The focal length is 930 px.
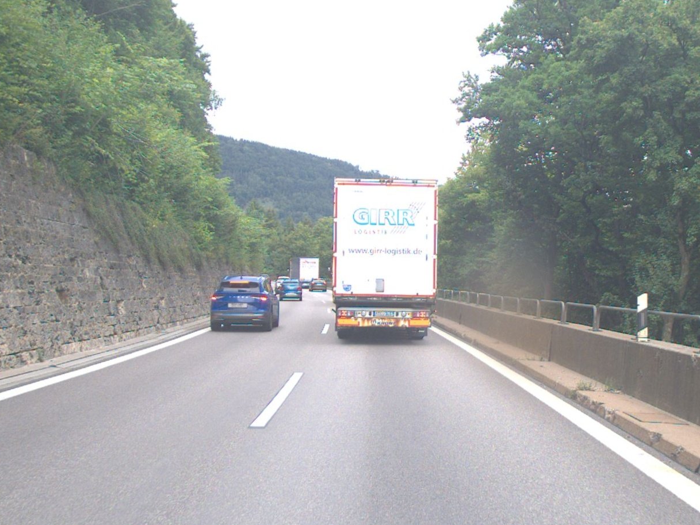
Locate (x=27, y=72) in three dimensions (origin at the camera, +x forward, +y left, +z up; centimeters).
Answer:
(1878, 632, 357)

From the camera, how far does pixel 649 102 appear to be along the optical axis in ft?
84.4

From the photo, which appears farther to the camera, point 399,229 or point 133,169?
point 133,169

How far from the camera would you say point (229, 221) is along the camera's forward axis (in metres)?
46.9

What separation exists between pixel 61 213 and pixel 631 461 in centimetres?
1485

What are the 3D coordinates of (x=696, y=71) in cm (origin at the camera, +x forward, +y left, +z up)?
(2456, -931, 491)

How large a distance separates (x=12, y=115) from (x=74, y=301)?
12.5 ft

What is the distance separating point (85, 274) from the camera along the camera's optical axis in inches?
804

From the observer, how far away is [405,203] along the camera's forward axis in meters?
22.1

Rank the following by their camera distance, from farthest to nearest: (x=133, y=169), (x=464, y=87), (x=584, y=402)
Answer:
1. (x=464, y=87)
2. (x=133, y=169)
3. (x=584, y=402)

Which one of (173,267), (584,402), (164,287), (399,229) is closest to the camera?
(584,402)

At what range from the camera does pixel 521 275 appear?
54.3 m

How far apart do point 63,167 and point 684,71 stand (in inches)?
622

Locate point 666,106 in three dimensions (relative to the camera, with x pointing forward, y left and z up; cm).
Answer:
(2787, -962, 452)

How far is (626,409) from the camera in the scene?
10551 mm

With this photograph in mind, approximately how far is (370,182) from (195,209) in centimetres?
1852

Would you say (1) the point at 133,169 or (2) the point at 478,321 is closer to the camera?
(1) the point at 133,169

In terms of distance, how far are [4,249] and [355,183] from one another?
871 centimetres

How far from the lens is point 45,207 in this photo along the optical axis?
1900 cm

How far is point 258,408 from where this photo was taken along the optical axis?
1132cm

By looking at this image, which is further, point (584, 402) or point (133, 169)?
point (133, 169)

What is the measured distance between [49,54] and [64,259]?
419 cm

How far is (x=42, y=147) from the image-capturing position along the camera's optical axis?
19.2 m
